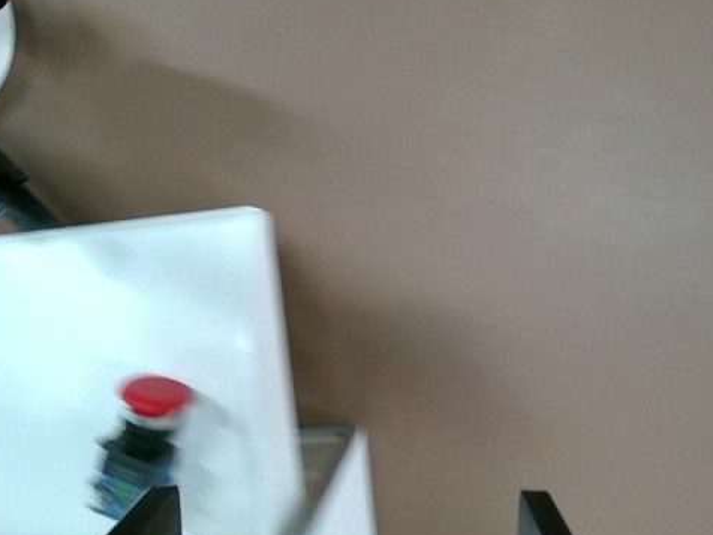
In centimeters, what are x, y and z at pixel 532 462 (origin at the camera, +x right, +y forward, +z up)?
(14.3, 45.5, -15.8)

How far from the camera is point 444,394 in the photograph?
18.25 inches

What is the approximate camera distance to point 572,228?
43.6 cm

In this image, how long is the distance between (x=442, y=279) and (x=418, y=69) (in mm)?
162

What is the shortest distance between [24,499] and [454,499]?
31.1 centimetres

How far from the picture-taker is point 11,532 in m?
0.38

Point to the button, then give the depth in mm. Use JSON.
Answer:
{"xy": [152, 405], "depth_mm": 322}

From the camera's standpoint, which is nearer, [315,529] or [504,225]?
[315,529]

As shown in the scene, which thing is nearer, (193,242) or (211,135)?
(193,242)

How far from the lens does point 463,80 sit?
443 mm

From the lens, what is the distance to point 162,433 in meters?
0.33

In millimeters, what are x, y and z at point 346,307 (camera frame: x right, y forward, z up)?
(-7, 472, -33)

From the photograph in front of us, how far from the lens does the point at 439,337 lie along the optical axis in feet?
1.51

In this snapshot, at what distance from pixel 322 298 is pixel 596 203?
0.23 m

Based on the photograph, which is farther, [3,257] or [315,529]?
[3,257]

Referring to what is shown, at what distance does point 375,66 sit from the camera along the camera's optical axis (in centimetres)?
45.4

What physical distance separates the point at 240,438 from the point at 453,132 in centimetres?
27.0

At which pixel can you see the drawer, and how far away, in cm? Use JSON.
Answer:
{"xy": [30, 322], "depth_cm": 36.4}

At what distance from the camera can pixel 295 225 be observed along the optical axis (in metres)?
0.47
